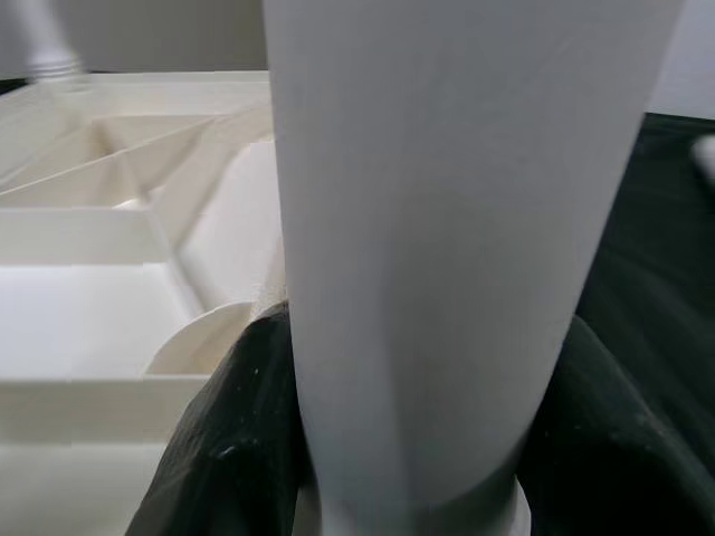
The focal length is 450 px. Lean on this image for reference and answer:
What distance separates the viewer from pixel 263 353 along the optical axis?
63 mm

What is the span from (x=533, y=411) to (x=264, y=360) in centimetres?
3.6

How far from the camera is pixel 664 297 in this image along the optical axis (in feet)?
0.69

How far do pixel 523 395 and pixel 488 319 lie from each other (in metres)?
0.01

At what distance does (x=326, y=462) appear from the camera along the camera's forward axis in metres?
0.06

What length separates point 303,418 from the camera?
6.2 cm

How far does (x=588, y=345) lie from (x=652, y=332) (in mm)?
162

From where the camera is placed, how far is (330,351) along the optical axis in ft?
0.18

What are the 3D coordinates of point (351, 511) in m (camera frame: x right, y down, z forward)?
(-0.001, 0.035, 0.064)

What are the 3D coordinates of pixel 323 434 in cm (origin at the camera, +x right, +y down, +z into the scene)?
(-0.5, 2.3, 6.1)

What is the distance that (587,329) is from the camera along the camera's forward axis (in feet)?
0.21

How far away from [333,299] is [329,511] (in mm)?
34

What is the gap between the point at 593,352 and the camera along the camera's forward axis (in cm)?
6.1

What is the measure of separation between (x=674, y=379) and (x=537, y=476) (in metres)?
0.15

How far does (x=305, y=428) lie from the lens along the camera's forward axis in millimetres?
62

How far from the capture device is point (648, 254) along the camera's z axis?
236 mm

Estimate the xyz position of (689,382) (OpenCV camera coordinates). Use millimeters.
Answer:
(128, 47, 175)
